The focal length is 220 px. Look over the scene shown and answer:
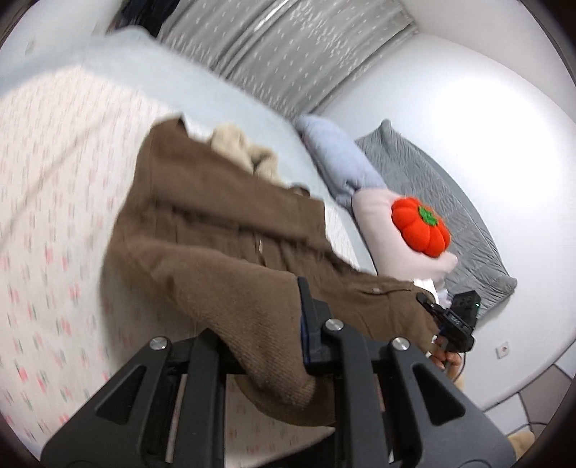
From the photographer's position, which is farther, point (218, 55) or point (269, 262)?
point (218, 55)

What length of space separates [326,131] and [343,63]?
1342 millimetres

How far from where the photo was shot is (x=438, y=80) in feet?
4.235

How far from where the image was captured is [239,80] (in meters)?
1.808

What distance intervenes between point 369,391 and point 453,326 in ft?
1.153

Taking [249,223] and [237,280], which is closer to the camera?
[237,280]

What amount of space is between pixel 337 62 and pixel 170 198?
239.6 centimetres

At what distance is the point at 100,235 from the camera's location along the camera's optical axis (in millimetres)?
211

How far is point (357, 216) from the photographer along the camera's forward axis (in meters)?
1.048

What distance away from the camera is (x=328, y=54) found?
66.74 inches

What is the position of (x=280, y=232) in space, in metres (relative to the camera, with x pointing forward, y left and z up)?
(0.455, 0.003, 0.001)

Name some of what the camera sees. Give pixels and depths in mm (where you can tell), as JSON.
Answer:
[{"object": "brown corduroy coat", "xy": [223, 230], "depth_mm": 370}, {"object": "cherry-print bedspread", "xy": [54, 215]}]

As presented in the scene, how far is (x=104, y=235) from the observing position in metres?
0.215

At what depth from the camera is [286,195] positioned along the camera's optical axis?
22.42 inches

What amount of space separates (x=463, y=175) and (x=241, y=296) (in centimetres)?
180.5

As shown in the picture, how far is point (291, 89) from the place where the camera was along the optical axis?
196.4 cm

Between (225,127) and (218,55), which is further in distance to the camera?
(218,55)

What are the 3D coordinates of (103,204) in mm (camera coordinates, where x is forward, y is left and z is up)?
(232, 246, 38)
